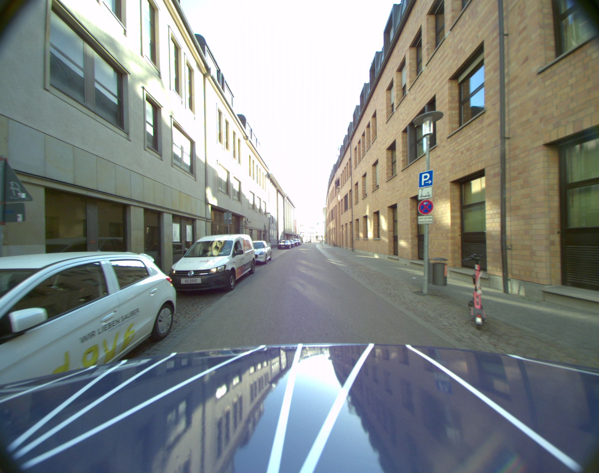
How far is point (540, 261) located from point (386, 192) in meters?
9.64

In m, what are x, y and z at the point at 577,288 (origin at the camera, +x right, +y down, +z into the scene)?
(5.79, 1.03, 4.39)

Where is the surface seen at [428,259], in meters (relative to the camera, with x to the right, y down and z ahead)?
(5.59, 0.91, 9.22)

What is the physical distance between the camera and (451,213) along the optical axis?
7.62 metres

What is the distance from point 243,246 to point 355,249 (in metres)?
16.8

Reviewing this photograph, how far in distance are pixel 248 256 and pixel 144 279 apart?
18.0 ft

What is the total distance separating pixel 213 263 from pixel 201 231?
7225 millimetres

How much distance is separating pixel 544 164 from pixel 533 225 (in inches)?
53.0

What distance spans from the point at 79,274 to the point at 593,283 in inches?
335

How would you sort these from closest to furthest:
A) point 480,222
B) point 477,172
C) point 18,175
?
point 18,175
point 477,172
point 480,222

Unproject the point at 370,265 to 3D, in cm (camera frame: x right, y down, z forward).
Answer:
(439, 165, 1330)

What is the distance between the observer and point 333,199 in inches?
1588

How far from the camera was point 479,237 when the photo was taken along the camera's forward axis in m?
6.84

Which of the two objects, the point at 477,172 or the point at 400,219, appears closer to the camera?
the point at 477,172

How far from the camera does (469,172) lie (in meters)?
6.77

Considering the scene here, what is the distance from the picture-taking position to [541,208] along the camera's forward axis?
4.70 meters

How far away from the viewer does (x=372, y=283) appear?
7914mm

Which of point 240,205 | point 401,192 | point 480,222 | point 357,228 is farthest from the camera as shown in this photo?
point 357,228

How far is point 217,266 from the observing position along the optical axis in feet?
20.0

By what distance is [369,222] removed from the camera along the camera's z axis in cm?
1769

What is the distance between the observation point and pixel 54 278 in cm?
208

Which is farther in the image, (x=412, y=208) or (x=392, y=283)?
(x=412, y=208)

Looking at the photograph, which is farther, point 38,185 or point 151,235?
point 151,235
